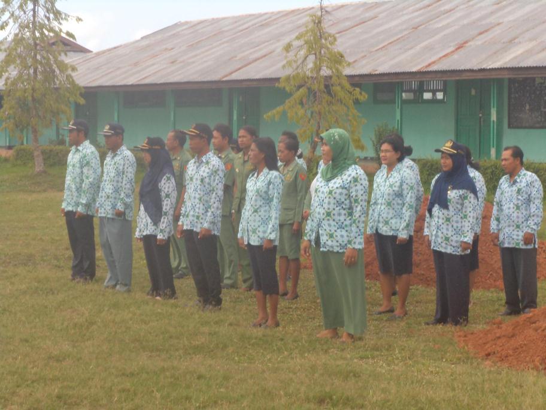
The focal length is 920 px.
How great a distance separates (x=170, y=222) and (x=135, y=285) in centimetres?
155

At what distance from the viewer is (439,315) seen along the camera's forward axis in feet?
28.7

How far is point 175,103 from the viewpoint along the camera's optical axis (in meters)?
29.3

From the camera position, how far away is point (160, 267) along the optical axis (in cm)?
995

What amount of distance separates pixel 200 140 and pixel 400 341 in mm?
3000

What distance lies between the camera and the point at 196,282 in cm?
947

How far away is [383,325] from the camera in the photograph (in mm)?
8773

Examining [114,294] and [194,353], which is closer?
[194,353]

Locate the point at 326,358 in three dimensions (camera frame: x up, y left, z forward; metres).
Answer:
(-1.19, -0.42, 7.16)

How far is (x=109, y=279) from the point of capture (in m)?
10.7

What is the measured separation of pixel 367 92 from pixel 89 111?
12093 millimetres

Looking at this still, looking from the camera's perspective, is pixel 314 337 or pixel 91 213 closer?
pixel 314 337

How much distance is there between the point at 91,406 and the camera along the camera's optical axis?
6035 mm

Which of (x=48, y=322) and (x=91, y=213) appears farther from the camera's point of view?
(x=91, y=213)

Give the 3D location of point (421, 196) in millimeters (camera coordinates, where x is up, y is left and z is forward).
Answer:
(88, -1498, 9305)

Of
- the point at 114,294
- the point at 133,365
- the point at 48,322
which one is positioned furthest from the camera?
the point at 114,294

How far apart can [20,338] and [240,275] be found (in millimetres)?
4522

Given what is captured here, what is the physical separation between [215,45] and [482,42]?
1093cm

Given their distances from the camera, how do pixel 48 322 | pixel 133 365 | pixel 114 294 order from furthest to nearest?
pixel 114 294
pixel 48 322
pixel 133 365

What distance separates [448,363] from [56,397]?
9.58 feet

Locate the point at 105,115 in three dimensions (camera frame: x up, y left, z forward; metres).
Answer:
(3.12, 5.87, 32.28)

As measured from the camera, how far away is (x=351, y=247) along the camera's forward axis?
7.66 meters

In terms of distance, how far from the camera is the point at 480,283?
36.8 feet
